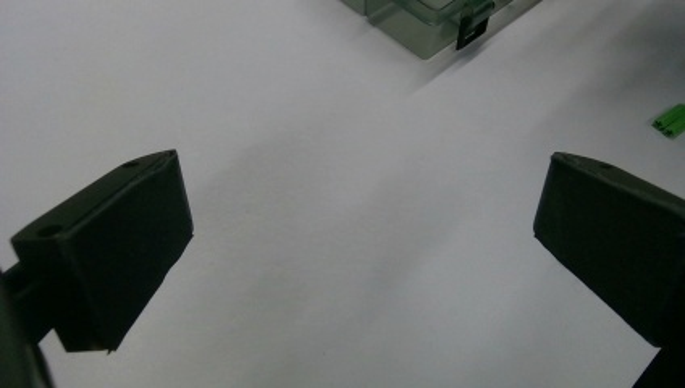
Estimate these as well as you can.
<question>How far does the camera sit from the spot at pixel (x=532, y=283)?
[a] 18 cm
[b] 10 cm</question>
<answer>a</answer>
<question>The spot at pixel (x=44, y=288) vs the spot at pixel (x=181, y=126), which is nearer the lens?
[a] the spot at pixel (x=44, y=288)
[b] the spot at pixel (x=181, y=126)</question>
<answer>a</answer>
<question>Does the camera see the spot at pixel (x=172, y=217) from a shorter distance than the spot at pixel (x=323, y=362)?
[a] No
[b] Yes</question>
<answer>b</answer>
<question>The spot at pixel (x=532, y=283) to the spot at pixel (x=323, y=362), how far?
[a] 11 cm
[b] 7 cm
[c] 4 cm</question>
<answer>a</answer>
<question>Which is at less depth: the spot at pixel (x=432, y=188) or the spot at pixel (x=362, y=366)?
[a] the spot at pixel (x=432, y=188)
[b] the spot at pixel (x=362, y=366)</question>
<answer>b</answer>
